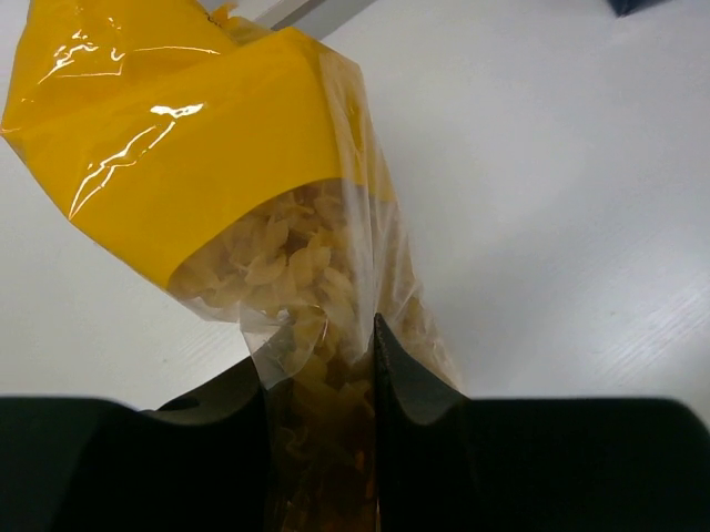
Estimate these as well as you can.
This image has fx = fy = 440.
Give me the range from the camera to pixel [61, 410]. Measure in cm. 3.4 cm.
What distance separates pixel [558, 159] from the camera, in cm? 34.2 cm.
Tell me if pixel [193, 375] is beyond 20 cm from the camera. Yes.
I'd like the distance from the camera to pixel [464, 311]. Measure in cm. 33.3 cm.
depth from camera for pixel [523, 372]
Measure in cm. 32.4 cm.
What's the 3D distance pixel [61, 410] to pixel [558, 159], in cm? 37.3 cm.
